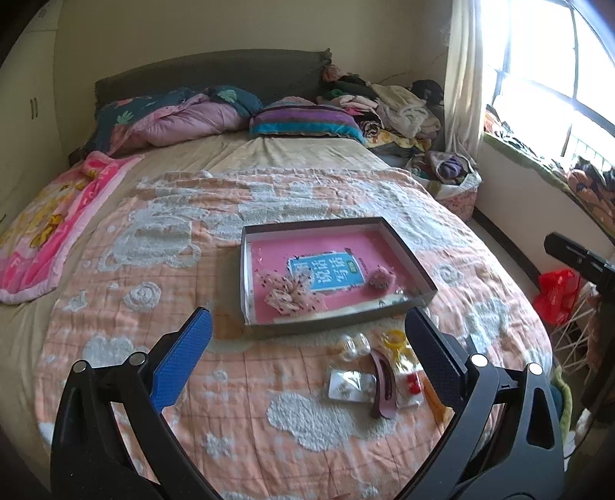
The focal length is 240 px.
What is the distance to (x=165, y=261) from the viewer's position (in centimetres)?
40.2

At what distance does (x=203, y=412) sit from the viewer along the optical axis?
213 mm

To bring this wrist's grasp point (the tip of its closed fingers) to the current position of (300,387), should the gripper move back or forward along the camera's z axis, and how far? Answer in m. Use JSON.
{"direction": "forward", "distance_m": 0.125}

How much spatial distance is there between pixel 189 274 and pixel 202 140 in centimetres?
101.4

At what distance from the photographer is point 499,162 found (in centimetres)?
124.3

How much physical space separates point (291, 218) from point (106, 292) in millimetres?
437

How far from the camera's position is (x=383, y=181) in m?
0.758

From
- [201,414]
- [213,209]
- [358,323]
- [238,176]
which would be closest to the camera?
[201,414]

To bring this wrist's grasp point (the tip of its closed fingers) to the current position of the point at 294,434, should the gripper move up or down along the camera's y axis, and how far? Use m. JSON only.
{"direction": "down", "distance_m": 0.183}

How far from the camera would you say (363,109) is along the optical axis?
146.5 cm

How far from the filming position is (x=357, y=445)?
0.657ft

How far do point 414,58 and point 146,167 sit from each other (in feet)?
7.828

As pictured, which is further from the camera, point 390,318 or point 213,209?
point 213,209

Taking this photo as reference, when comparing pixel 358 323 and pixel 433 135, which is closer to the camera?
pixel 358 323

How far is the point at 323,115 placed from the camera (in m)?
1.134

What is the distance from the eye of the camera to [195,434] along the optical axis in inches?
7.47

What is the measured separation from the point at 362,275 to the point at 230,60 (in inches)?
79.23

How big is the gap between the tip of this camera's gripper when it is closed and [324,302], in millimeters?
240

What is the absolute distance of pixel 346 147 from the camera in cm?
105.4

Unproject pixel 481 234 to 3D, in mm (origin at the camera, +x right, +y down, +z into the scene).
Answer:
(1313, -82, 1437)

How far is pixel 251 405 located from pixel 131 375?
0.232 metres

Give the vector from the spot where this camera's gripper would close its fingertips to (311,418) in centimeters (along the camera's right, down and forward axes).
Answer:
(0.5, 17.0, 9.6)

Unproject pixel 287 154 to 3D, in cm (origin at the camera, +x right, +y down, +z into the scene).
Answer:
(-8.1, -37.5, 92.3)

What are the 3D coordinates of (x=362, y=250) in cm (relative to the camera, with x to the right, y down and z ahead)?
(11.1, 1.0, 46.7)

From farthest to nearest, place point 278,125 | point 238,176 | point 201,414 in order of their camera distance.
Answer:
point 278,125 > point 238,176 > point 201,414

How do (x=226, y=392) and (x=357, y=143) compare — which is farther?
(x=357, y=143)

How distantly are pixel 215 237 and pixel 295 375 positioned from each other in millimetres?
323
